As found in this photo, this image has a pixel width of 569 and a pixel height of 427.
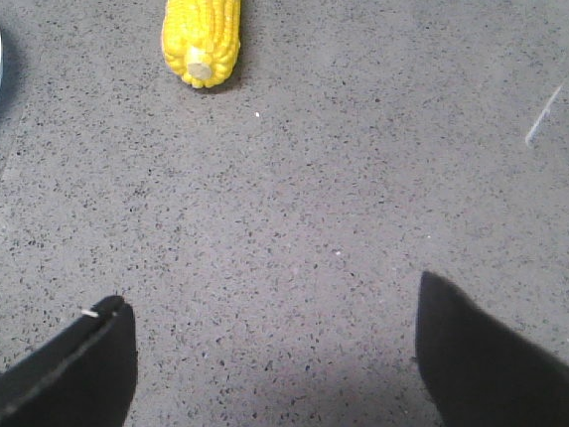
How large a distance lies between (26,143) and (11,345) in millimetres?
129

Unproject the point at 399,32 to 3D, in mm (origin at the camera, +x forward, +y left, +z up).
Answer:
(370, -87, 138)

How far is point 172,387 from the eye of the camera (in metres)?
0.238

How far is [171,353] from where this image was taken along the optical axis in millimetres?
246

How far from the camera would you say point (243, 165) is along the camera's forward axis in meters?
0.304

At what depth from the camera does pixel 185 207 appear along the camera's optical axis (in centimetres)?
28.7

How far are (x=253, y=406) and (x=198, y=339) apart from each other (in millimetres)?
43

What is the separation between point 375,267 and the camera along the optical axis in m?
0.273

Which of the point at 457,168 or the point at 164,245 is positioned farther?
the point at 457,168

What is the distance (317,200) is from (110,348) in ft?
0.669

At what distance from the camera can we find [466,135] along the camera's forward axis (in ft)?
1.057

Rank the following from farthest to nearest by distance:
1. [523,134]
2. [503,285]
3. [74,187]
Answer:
[523,134], [74,187], [503,285]

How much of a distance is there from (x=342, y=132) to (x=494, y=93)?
0.113 m

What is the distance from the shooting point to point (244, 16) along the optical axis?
1.228 feet

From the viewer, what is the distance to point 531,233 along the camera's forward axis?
287 mm

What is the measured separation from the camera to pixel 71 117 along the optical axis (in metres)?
0.317

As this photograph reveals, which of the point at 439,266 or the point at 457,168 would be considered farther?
the point at 457,168

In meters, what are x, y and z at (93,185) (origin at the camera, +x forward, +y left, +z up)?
(0.292, 0.115, 0.017)

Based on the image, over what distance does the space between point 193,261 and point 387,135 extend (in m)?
0.150

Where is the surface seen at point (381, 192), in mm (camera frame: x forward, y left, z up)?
(298, -59, 13)

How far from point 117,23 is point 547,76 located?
0.317 meters

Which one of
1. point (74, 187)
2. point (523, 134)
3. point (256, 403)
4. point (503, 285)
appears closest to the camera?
point (256, 403)
